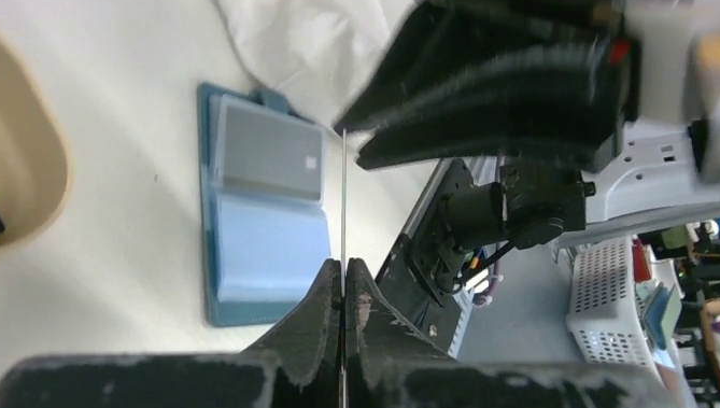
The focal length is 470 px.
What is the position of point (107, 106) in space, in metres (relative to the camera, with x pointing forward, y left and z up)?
(0.251, 0.139, 0.054)

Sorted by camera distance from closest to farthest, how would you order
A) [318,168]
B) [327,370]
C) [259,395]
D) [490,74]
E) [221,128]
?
[259,395]
[327,370]
[490,74]
[221,128]
[318,168]

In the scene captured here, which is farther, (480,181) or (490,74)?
(480,181)

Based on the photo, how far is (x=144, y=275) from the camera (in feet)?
0.796

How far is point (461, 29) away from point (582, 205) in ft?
0.832

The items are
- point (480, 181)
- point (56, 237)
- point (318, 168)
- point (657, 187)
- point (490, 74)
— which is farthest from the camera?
point (480, 181)

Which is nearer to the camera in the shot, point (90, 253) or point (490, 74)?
point (490, 74)

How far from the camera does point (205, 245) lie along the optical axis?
27.4 centimetres

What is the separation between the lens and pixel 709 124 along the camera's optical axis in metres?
0.158

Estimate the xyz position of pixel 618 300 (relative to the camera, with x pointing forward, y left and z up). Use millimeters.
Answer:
(670, -371, -139)

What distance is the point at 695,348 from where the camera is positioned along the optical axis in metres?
2.455

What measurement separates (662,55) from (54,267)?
26.9 centimetres

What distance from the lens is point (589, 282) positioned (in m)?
0.756

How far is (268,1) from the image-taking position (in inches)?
13.73

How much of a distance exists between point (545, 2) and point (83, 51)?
0.765 ft

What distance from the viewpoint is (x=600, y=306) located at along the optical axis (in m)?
0.695

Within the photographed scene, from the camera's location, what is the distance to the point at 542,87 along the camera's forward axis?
0.193 meters

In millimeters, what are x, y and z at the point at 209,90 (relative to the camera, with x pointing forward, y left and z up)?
(303, 99, 74)

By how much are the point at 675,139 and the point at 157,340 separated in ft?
1.365

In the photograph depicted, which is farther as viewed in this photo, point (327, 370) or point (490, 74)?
point (490, 74)

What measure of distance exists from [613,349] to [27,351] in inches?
28.83

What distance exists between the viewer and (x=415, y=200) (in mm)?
482

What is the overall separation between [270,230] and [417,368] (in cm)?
27.6
